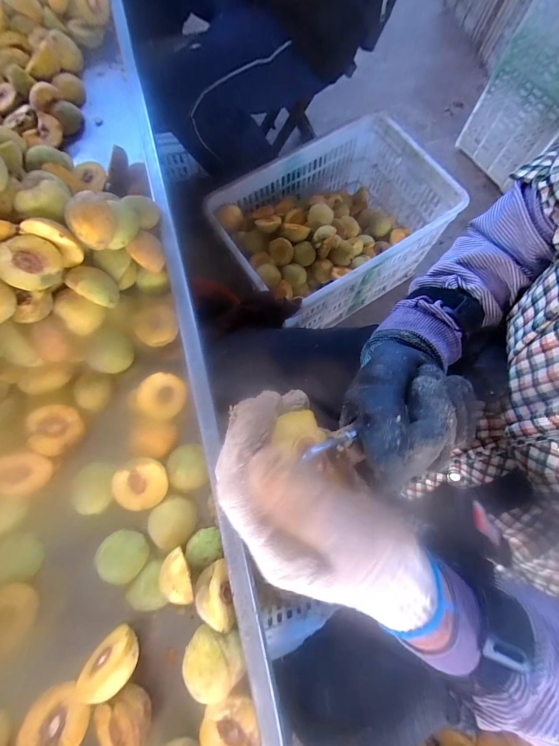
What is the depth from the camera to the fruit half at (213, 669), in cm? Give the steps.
Opposite edges: (205, 624), (205, 705)
Physical span parallel to the image plane ≈ 8.2 cm
Apparent span = 705 - 624 = 81 px
Focal length ≈ 300 px
Depth = focal length * physical span / apparent span = 300 * 8.2 / 81 = 30.4 cm
